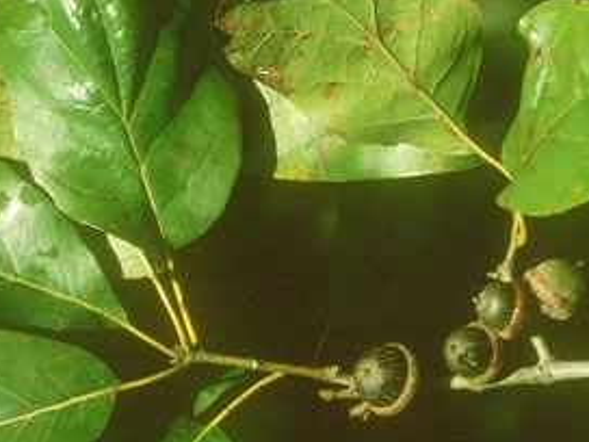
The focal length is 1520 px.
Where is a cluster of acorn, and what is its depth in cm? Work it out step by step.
Location: (512, 315)
Edges: (449, 367), (581, 263)
Apparent size = √((581 − 449)² + (367 − 263)²) = 168 px
True size ≈ 3.3 cm
Depth = focal length × true size / apparent size = 1520 × 3.3 / 168 = 29.9 cm
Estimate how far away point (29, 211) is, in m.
0.286
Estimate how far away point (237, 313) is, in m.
0.337
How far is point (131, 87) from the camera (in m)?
0.278
